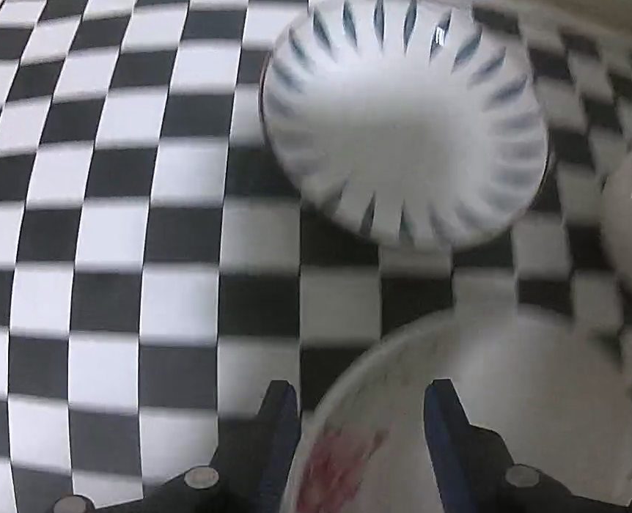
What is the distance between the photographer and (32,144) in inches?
9.63

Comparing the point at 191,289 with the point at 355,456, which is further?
the point at 191,289

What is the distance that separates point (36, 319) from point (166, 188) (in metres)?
0.108

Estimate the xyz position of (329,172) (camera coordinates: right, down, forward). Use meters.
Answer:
(0.007, -0.049, 0.257)

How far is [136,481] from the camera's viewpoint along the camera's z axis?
20.4 centimetres

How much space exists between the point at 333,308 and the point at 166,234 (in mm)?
101

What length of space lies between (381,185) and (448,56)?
116 millimetres

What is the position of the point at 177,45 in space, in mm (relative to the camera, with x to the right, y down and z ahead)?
(-96, -143, 271)

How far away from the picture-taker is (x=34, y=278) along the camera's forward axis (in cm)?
22.5

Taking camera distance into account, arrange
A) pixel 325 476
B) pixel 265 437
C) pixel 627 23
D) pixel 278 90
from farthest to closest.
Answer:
pixel 627 23 > pixel 278 90 > pixel 325 476 > pixel 265 437

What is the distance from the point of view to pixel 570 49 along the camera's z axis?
312mm

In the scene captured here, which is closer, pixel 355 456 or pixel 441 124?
pixel 355 456

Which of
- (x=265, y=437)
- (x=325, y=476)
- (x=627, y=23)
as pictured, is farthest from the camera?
(x=627, y=23)

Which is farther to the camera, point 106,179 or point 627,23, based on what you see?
point 627,23

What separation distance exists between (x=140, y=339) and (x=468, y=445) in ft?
0.618

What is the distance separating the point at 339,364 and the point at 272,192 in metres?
0.102

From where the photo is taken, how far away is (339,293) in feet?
0.789

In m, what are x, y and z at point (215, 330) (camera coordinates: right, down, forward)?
(-0.053, 0.038, 0.229)

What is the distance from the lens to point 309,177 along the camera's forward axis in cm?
25.4

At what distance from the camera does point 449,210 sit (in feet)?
0.834

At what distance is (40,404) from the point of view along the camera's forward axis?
208 mm

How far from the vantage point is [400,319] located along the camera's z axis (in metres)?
0.240

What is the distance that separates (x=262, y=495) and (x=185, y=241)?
0.595 ft
